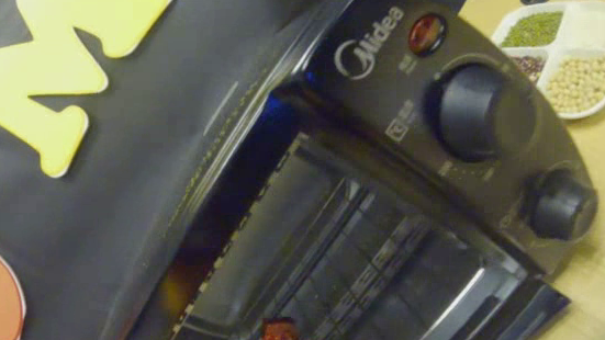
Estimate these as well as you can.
(1) What's the camera depth reading for the toaster oven at column 405, row 171, in meters? Format: JSON
Solution: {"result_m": 0.103}
(2) What is the distance between the camera and the spot at column 424, row 13, in meters? Format: JSON
Solution: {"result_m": 0.089}
(3) Next, the distance between the spot at column 348, row 256 and the toaster oven at column 405, row 171. In meters, please. Format: JSON
Solution: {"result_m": 0.185}
(4) How far is the spot at column 482, row 38 from where the picture was taken, in meters? Format: JSON
Solution: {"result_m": 0.098}
(5) Need depth of the spot at column 348, row 256 from the camera. In meters, please. Format: JSON
Solution: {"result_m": 0.271}
(6) how far away is the spot at column 559, row 203 from the camera in this shot
In meters, please. Format: JSON
Solution: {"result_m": 0.118}
(7) Give me the depth of the spot at column 368, row 17. In meters, please. Format: JSON
Solution: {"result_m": 0.085}
(8) Along the viewing direction, how far away is the spot at column 101, row 252, in meters? Format: JSON
Solution: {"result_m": 0.445}
